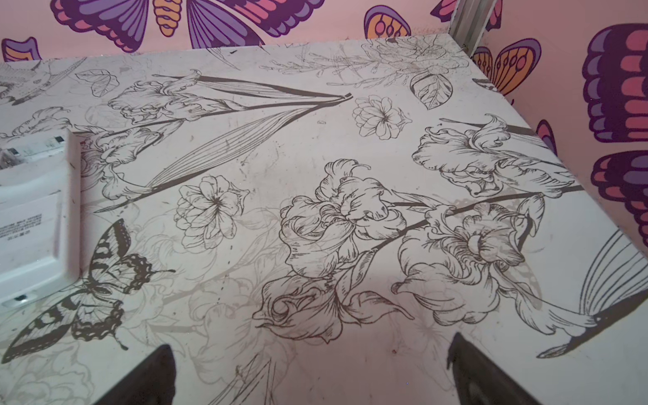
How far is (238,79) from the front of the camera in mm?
311

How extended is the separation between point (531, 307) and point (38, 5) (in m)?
0.566

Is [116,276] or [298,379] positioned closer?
[298,379]

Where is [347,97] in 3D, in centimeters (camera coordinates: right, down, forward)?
(2.4, -10.3, 29.6)

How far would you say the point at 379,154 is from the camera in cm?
24.9

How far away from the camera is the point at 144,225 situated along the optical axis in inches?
7.82

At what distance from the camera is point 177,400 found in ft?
0.463

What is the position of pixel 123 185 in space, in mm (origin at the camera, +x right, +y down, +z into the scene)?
(-162, -13, 220)

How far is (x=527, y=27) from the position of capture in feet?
1.110

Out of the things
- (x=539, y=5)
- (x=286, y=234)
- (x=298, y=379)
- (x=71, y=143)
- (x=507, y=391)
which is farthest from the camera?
(x=539, y=5)

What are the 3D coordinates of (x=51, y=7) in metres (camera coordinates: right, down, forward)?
(-0.331, -0.222, 0.324)

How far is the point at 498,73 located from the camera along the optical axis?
1.278ft

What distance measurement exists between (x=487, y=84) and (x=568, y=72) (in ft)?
0.240

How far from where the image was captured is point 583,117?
0.940 feet

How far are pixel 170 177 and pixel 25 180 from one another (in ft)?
0.316

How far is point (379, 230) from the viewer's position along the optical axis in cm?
20.4

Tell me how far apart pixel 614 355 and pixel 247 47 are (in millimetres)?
419

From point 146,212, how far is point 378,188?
0.178m

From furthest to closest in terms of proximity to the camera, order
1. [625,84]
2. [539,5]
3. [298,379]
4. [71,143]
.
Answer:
1. [539,5]
2. [625,84]
3. [71,143]
4. [298,379]

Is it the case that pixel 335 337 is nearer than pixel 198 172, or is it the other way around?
pixel 335 337

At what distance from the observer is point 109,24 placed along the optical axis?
346 mm

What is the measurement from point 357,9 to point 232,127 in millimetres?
254

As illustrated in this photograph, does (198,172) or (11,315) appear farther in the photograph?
(198,172)
